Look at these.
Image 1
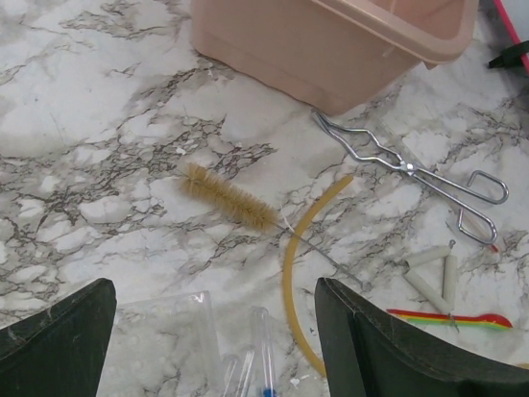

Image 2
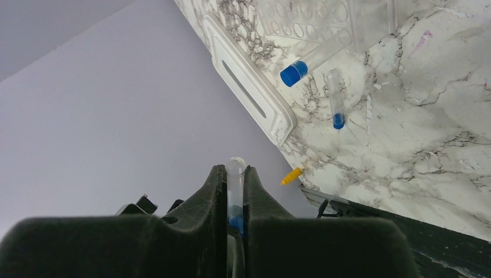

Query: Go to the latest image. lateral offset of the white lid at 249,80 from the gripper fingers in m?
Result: right 0.010m
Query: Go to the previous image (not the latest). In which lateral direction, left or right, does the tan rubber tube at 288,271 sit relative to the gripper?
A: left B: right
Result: B
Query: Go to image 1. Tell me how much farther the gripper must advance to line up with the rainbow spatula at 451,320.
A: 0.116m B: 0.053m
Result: A
